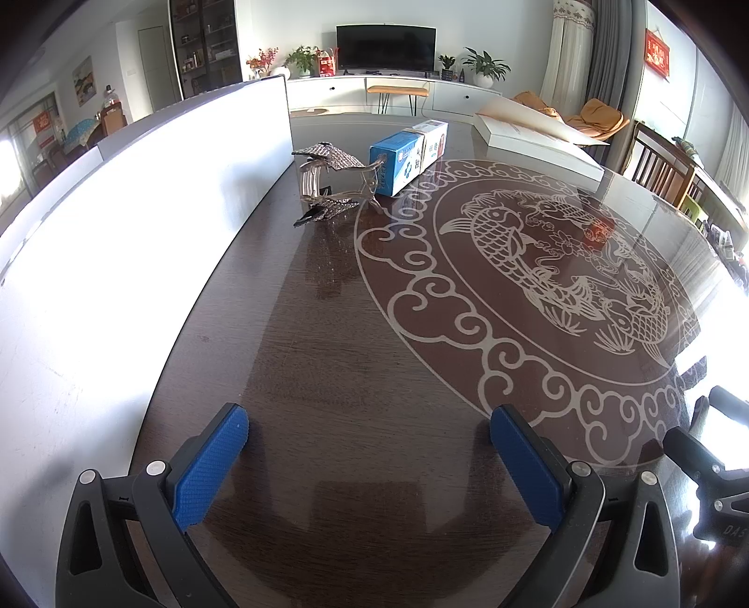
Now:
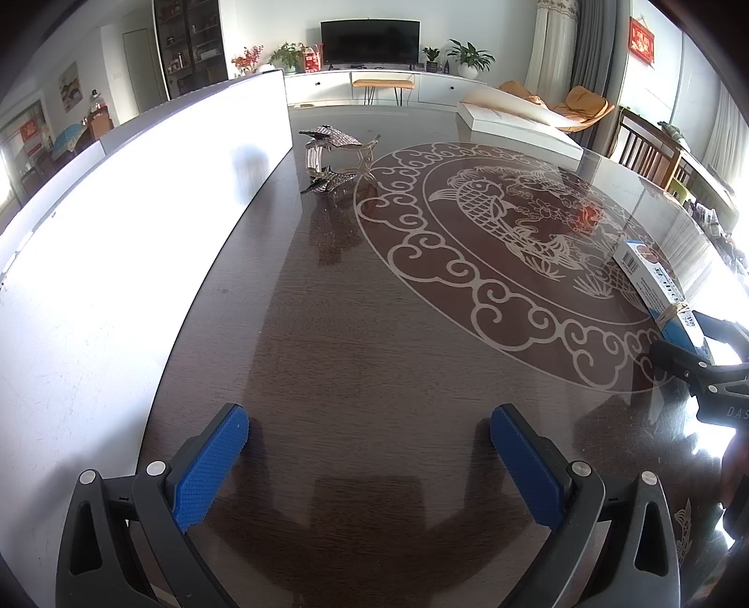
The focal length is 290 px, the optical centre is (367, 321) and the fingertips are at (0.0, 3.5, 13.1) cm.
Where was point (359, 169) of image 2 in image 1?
[361, 194]
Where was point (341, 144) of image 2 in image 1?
[341, 167]
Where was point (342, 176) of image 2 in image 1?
[342, 204]
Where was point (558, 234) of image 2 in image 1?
[581, 275]
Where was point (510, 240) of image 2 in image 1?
[529, 285]
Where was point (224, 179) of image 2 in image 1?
[214, 198]
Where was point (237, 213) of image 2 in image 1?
[228, 239]
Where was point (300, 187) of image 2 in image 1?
[297, 212]
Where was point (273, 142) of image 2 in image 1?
[270, 156]
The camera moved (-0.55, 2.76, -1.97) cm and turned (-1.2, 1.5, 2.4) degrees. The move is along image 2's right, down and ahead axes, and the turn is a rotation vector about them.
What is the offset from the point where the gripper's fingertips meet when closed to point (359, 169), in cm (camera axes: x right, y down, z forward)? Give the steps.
Match in image 1: (361, 194)
Lens distortion: too large to triangulate
Estimated depth ≈ 20.6 cm
Right of the camera ≈ -0.7 cm
Down from the camera ≈ -12.1 cm
From the fingertips = (right, down, depth) − fingertips = (-0.7, -12.1, 20.6) − (0.0, 3.5, 13.1) = (-0.7, -15.6, 7.5) cm
Between the fingers? no
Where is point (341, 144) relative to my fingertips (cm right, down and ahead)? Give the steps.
Match in image 1: (341, 167)
Lens distortion: too large to triangulate
Estimated depth ≈ 16.5 cm
Right of the camera ≈ -1.7 cm
Down from the camera ≈ -11.7 cm
From the fingertips = (right, down, depth) − fingertips = (-1.7, -11.7, 16.5) − (0.0, 3.5, 13.1) = (-1.7, -15.2, 3.4) cm
Between the fingers? no
